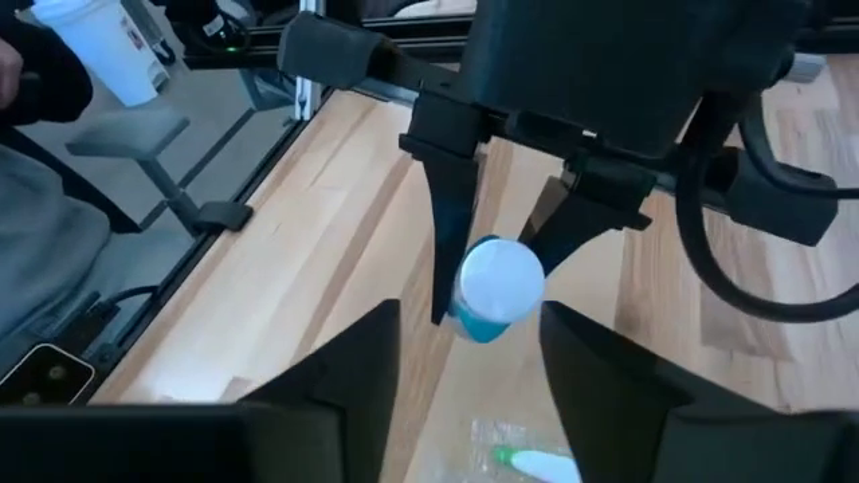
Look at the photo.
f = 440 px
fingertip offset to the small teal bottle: right: 0.008 meters, up: 0.004 meters and forward: 0.010 meters
